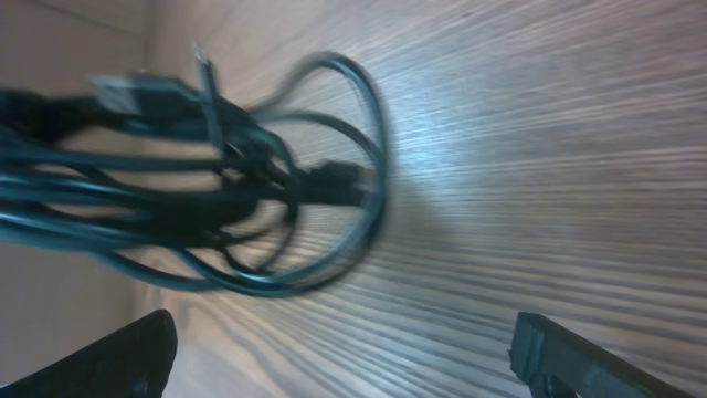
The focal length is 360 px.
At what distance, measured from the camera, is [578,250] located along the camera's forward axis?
150mm

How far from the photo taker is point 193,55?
1.691 feet

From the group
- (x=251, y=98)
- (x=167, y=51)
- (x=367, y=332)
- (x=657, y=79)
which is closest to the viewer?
(x=657, y=79)

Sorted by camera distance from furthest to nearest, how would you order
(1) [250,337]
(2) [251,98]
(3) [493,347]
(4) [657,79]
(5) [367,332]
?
(2) [251,98] → (1) [250,337] → (5) [367,332] → (3) [493,347] → (4) [657,79]

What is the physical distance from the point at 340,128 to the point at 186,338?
39.2cm

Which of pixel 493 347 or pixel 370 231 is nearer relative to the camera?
pixel 493 347

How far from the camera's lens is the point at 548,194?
160mm

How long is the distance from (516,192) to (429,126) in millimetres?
65

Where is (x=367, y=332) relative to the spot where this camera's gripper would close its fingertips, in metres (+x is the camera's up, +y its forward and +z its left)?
(-0.054, 0.143, -0.012)

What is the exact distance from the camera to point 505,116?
0.18 meters

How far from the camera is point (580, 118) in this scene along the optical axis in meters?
0.15

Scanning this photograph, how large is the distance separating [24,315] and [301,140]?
0.65 m

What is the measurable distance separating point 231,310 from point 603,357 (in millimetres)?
376

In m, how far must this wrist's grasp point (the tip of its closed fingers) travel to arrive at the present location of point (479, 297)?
0.11

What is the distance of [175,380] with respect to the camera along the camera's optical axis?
1.681ft

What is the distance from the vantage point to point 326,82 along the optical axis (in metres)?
0.28

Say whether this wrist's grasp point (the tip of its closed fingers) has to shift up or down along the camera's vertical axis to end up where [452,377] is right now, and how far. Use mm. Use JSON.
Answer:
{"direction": "down", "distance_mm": 61}

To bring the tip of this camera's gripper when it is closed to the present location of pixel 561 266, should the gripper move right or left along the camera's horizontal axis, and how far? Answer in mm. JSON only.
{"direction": "right", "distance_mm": 92}

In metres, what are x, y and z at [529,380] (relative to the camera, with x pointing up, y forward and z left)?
(-0.045, 0.088, -0.045)

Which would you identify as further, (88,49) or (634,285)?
(88,49)

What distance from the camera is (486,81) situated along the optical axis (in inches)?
7.25

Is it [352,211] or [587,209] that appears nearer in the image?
[587,209]

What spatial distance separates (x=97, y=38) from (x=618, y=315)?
89.4cm

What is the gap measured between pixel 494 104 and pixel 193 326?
0.45 m

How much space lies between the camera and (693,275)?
0.407 ft

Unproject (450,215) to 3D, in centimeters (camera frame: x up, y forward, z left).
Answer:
(-0.9, 19.6, -5.5)

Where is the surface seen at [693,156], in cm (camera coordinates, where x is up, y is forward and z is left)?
(1.5, 12.6, -12.1)
